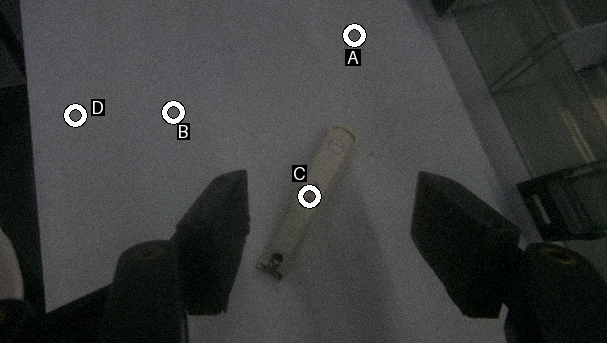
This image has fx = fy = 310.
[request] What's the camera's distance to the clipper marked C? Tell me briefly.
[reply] Looks like 122 mm.
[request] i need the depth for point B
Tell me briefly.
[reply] Roughly 142 mm from the viewpoint.
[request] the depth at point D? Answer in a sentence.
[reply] It's 139 mm away.
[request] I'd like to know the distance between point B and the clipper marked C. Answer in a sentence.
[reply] I'd say 74 mm.
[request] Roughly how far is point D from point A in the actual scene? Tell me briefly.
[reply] Around 137 mm, point to point.
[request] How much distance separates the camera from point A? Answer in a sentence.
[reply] The camera is 156 mm from point A.
